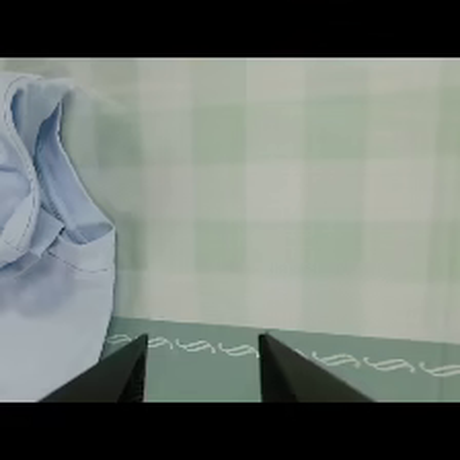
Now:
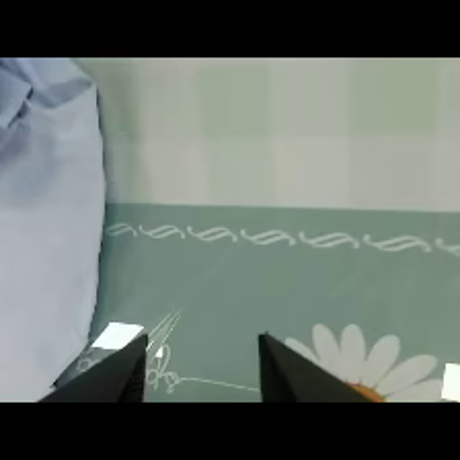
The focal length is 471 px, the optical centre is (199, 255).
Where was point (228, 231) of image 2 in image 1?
[208, 343]
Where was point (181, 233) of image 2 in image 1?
[170, 344]
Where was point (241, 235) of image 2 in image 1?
[218, 347]
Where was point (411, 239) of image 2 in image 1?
[343, 357]
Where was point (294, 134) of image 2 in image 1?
[260, 276]
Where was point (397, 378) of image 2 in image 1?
out of view
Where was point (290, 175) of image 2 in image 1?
[257, 305]
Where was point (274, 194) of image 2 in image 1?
[244, 317]
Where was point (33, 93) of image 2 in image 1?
[65, 231]
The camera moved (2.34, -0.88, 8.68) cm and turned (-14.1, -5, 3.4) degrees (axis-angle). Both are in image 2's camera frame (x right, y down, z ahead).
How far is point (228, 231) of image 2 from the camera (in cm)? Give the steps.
In image 1: (208, 343)
Lens distortion: small
With the camera's turn undone = (208, 343) rotated by (14.1, 5, -3.4) degrees = (251, 224)
Disparity in x = 251 - 228 = 23 px
Pixels from centre = 251 - 199 = 52 px
Depth = (focal length * move right - pixels from centre * move ahead) / disparity = (471 * 2.34 - 52 * 8.68) / 23 = (1102.14 - 451.36) / 23 = 650.78 / 23 = 28.3 cm
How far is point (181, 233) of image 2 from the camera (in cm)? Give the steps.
In image 1: (170, 344)
Lens distortion: small
With the camera's turn undone = (170, 344) rotated by (14.1, 5, -3.4) degrees = (213, 227)
Disparity in x = 213 - 181 = 32 px
Pixels from centre = 213 - 199 = 14 px
Depth = (focal length * move right - pixels from centre * move ahead) / disparity = (471 * 2.34 - 14 * 8.68) / 32 = (1102.14 - 121.52) / 32 = 980.62 / 32 = 30.6 cm
